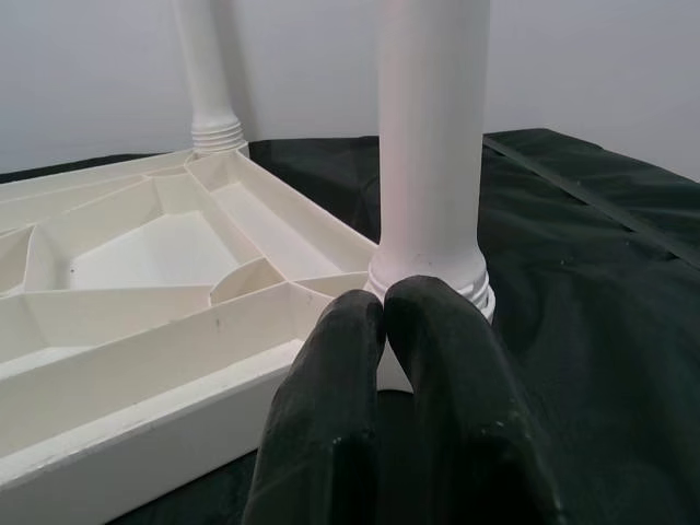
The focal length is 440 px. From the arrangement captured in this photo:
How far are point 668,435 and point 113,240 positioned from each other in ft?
1.026

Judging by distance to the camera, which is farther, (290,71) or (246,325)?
(290,71)

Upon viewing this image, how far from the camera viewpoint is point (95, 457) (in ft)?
0.396

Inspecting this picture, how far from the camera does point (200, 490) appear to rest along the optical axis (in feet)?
0.457

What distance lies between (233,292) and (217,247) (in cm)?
7.1

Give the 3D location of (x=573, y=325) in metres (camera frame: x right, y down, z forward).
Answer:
(0.098, 0.031, 0.194)

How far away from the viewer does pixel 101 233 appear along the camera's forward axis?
0.974ft

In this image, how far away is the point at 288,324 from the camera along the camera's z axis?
0.594 ft

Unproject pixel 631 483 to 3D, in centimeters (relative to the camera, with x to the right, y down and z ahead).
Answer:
(8.4, 6.8, 13.1)

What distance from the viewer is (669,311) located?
199 millimetres

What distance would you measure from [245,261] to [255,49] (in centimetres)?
27.5

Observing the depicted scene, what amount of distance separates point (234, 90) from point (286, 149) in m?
0.077

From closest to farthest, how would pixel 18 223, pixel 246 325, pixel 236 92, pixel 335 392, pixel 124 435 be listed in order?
pixel 335 392 → pixel 124 435 → pixel 246 325 → pixel 18 223 → pixel 236 92

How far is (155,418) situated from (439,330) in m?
0.094

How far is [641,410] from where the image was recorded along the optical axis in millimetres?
155

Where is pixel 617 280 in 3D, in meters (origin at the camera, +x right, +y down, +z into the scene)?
(0.134, 0.013, 0.221)

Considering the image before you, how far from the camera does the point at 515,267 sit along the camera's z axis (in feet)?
0.777

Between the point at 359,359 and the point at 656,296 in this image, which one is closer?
the point at 359,359

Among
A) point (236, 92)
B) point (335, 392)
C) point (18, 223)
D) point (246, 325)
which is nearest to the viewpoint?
point (335, 392)

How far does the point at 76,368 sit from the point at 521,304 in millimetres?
193

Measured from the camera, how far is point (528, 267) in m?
0.236

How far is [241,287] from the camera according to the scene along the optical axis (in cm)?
21.9

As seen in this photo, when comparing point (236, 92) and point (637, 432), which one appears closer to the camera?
point (637, 432)
